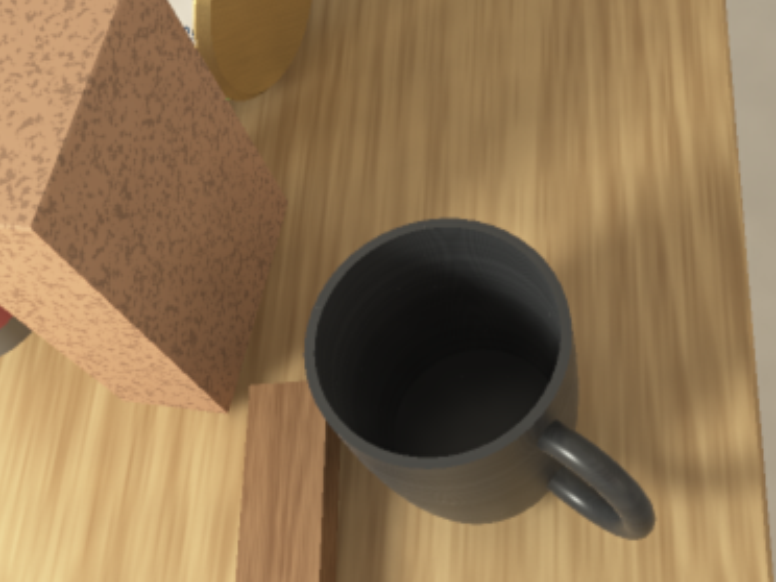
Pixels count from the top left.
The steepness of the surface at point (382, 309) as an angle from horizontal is 88 deg.
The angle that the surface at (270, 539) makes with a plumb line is 90 deg.
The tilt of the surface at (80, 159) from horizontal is 90 deg.
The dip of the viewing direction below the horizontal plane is 61 deg.
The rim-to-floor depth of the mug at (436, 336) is 0.085 m.
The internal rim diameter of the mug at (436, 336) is 0.072 m.
